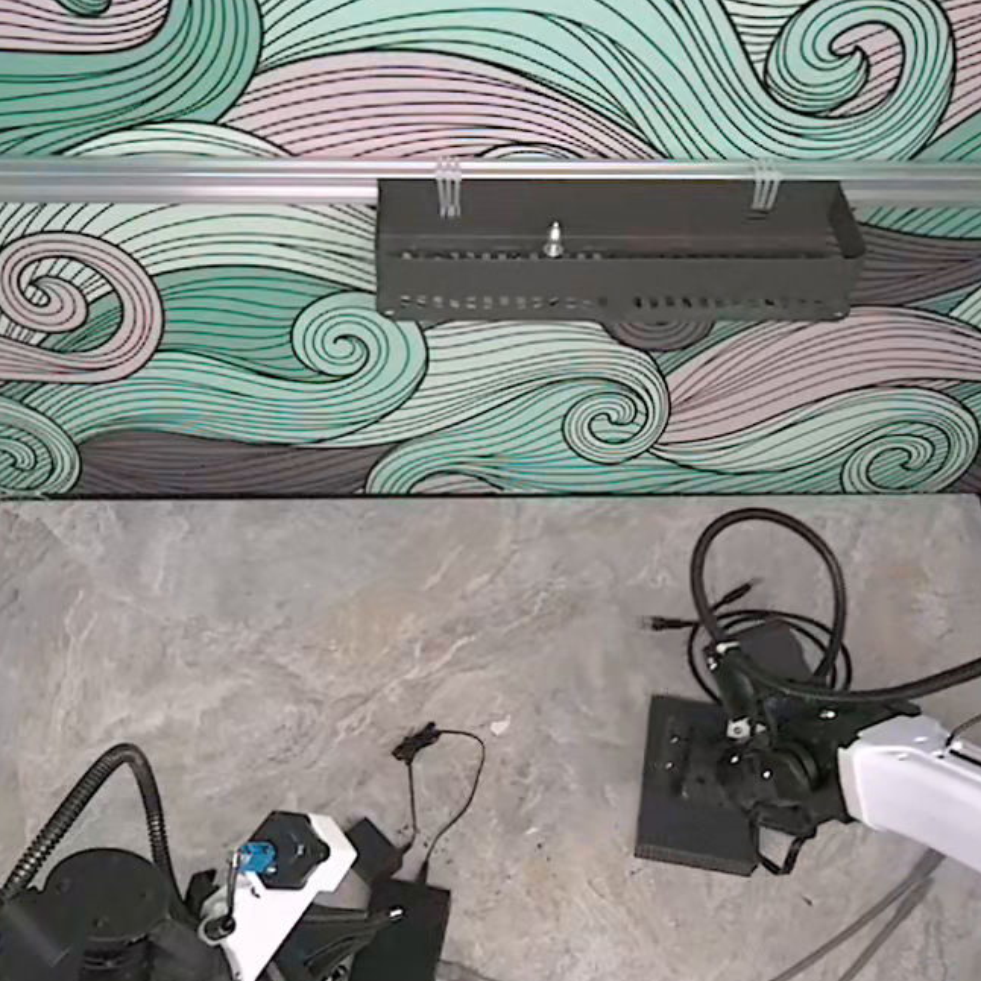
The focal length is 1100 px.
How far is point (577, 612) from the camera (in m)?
1.144
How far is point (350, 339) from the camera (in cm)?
114.4
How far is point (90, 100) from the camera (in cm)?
94.5
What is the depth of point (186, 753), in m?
1.037
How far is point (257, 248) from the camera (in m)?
1.058
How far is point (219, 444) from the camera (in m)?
1.250
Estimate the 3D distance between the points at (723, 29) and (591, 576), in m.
0.532
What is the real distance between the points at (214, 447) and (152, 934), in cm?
81.9
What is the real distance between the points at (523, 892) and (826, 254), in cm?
61.7
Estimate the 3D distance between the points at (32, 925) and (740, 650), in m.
0.490
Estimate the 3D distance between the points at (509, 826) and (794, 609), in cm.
40.1
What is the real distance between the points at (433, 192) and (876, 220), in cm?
42.0
